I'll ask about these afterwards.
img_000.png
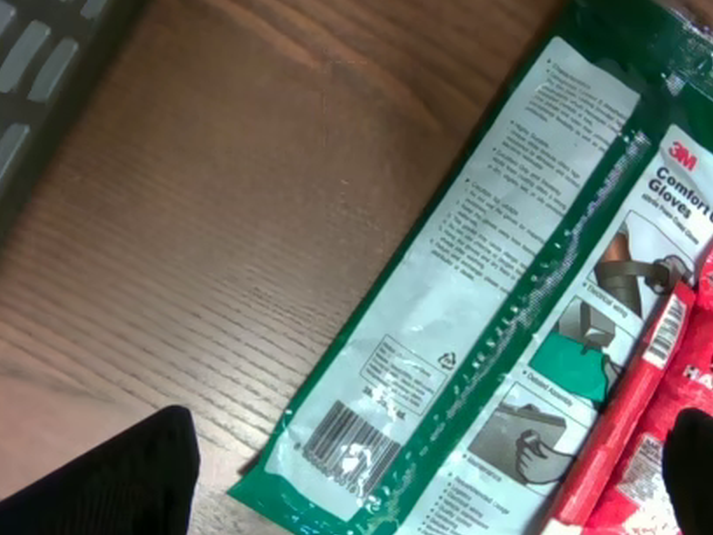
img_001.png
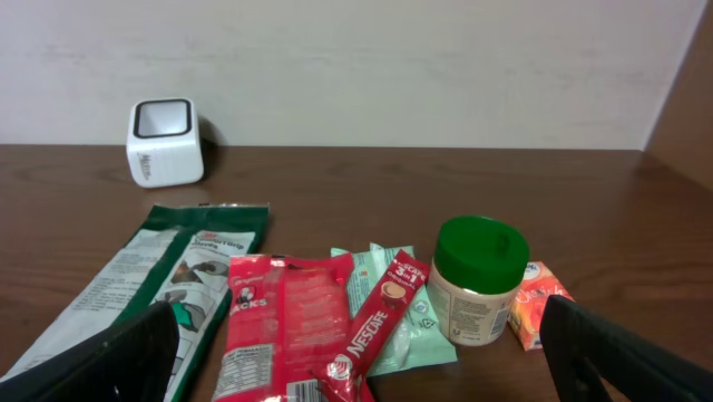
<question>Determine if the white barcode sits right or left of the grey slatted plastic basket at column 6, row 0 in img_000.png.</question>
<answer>right</answer>
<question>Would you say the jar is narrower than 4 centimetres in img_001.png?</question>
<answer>no</answer>
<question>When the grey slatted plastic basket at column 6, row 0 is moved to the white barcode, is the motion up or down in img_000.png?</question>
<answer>down</answer>
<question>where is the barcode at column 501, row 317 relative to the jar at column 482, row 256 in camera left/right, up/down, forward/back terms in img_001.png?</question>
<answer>2.2 centimetres right; 4.9 centimetres down; 1.9 centimetres forward</answer>
